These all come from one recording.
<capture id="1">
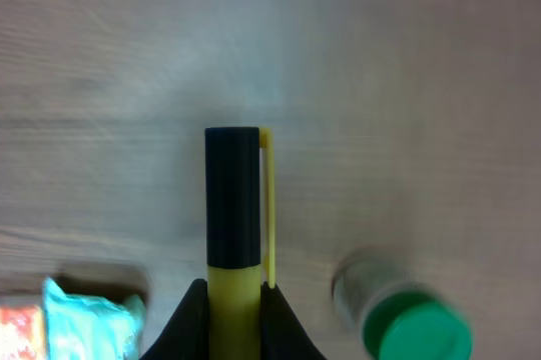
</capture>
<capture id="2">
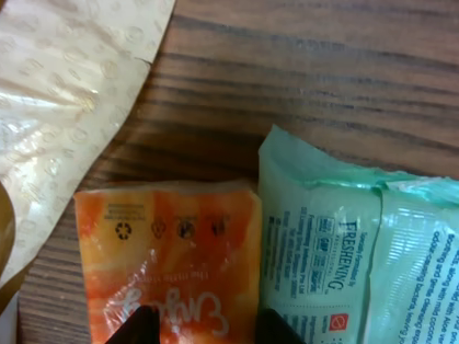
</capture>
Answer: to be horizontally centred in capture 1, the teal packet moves right.
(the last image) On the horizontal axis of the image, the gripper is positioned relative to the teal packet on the left.
